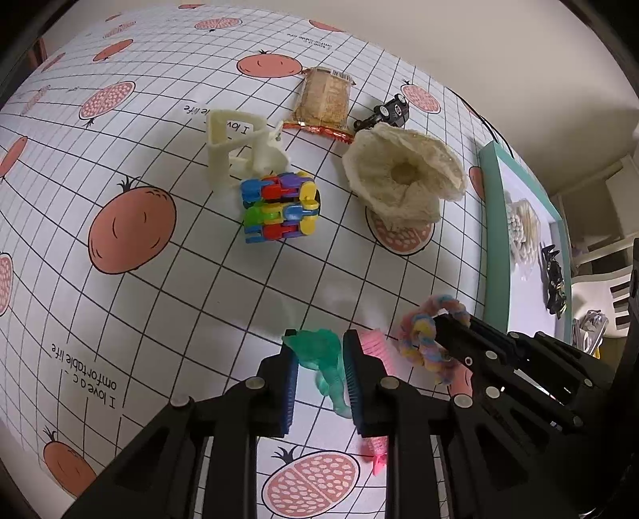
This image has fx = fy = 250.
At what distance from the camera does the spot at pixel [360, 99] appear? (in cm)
Roughly 20.7 cm.

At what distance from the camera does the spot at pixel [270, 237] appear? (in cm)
Roughly 13.2 cm.

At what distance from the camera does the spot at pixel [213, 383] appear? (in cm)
Roughly 12.2 cm.

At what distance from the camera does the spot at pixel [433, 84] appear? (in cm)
Roughly 27.3 cm.

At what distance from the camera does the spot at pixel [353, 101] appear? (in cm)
Roughly 20.3 cm.

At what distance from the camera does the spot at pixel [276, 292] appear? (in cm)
Roughly 14.4 cm.

